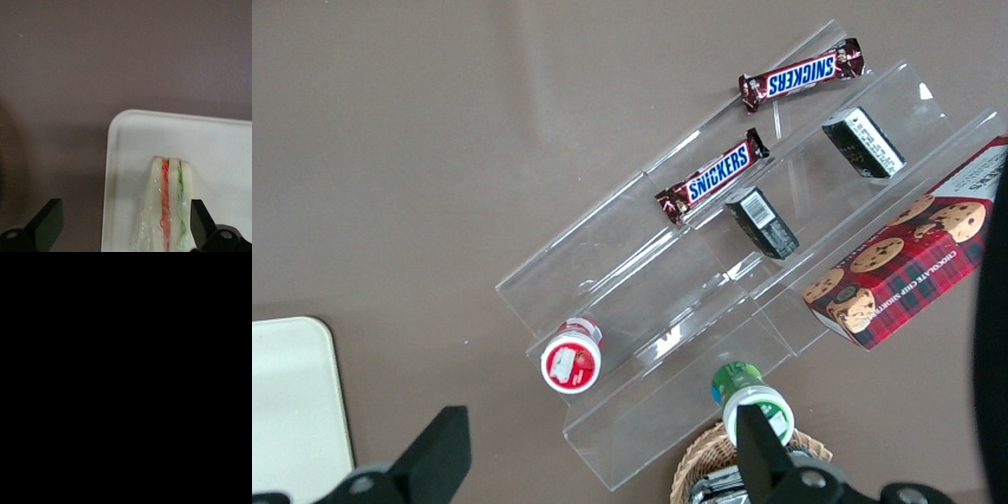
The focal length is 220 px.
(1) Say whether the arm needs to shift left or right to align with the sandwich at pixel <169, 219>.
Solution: right
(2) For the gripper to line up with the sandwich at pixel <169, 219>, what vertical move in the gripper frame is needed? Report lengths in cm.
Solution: 7.5 centimetres down
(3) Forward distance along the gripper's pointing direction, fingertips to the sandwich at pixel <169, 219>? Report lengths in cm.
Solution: 9.9 centimetres
